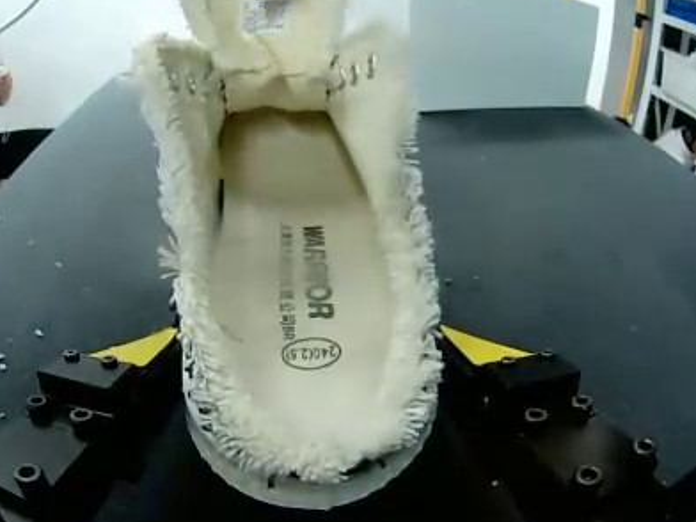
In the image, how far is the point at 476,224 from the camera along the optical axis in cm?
19.9

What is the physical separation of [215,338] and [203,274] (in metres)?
0.019

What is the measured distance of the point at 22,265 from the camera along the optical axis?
151 mm

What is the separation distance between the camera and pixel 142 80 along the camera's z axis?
9.7 cm

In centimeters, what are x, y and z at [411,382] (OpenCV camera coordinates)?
(1.6, 3.0, 8.7)

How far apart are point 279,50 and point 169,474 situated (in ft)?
0.595

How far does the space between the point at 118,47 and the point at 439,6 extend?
146.4cm

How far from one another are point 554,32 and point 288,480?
45.7cm

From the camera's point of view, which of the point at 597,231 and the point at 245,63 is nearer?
the point at 245,63

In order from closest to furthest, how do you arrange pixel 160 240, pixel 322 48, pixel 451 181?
pixel 322 48
pixel 160 240
pixel 451 181

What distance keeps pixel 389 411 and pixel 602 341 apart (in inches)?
4.47

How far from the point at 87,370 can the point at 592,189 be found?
0.303 m

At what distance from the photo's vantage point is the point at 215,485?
93 mm

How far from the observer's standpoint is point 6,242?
164mm

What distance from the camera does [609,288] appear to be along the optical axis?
0.159 metres

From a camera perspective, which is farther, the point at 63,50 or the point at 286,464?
the point at 63,50

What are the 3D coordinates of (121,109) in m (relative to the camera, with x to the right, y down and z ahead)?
(-0.266, -0.171, 0.356)

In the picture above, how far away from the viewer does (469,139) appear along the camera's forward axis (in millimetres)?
289

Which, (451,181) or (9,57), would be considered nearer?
(451,181)

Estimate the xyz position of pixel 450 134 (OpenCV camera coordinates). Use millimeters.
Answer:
(88, -104, 296)

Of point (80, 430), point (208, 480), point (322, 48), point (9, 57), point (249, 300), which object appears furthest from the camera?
point (9, 57)

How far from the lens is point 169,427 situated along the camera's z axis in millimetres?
105

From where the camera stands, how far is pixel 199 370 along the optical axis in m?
0.084
